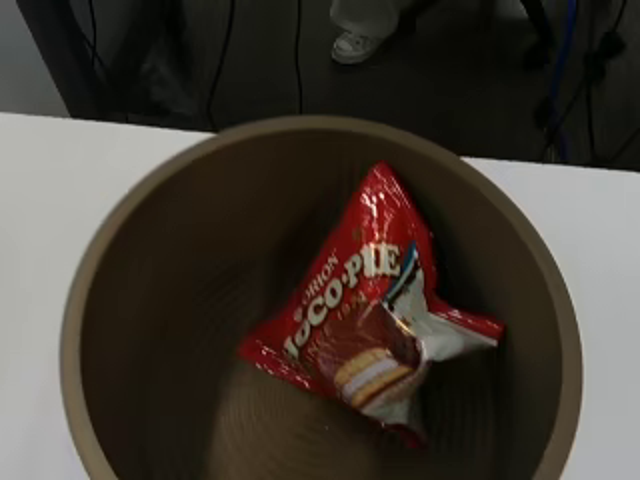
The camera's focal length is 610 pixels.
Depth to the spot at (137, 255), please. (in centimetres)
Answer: 23.2 centimetres
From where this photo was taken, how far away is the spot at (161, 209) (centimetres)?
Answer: 23.2 centimetres
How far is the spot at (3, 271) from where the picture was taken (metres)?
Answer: 0.421 metres
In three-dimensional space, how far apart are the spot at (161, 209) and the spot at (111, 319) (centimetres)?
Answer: 4.5 centimetres
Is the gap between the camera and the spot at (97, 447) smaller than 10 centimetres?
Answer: No
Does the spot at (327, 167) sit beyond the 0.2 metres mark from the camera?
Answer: Yes
